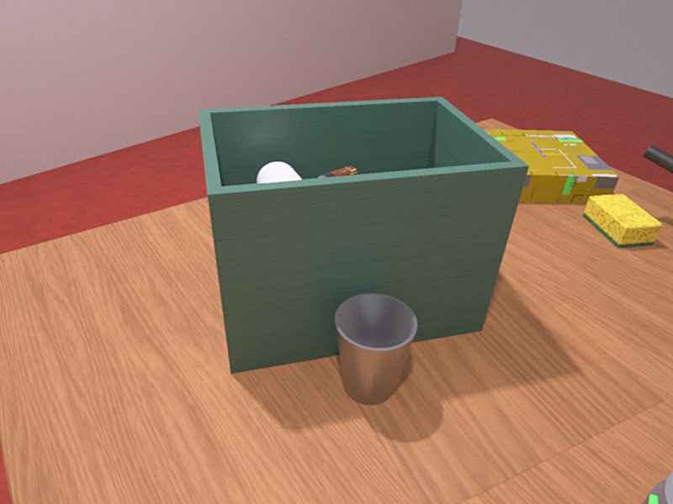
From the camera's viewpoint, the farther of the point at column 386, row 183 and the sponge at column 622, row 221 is the sponge at column 622, row 221.
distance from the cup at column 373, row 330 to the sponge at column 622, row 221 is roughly 47.1 cm
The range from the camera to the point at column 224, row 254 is 44.7 cm.
